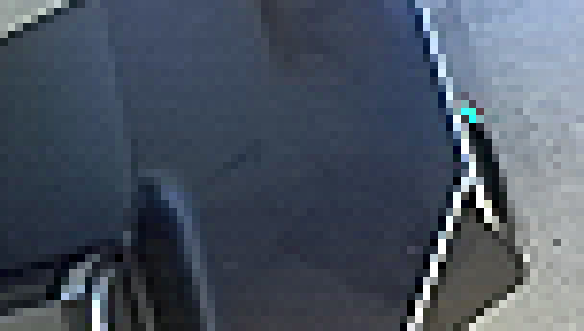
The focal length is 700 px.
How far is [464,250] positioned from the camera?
460mm

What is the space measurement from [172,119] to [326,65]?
0.113m

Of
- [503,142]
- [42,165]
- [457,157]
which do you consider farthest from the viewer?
[503,142]

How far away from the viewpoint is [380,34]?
0.465 meters

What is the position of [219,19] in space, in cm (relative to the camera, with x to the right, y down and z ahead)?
(-5.2, -10.1, 49.3)

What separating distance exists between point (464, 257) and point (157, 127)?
226mm

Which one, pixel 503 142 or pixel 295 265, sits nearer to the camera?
pixel 295 265

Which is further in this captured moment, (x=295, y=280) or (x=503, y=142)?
(x=503, y=142)

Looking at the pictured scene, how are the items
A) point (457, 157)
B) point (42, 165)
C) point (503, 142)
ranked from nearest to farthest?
point (457, 157)
point (42, 165)
point (503, 142)

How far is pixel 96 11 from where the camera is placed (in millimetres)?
561

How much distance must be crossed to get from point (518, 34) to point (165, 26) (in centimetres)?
36.5

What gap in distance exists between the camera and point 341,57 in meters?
0.470

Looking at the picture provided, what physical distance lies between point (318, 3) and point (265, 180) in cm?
12.0

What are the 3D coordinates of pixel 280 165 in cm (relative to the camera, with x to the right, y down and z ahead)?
(-0.9, 0.0, 47.4)

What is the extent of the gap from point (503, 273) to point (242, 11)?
24.9 cm

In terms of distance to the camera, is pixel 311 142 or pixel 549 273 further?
pixel 549 273

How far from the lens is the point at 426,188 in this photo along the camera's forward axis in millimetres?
450

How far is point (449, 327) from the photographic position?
48.4 centimetres

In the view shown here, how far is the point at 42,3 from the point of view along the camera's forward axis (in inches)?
30.82

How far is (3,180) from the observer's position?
57.7cm

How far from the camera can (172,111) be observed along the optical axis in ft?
1.634

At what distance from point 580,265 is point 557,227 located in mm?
40

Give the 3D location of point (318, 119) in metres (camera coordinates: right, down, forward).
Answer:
(0.016, -0.030, 0.471)
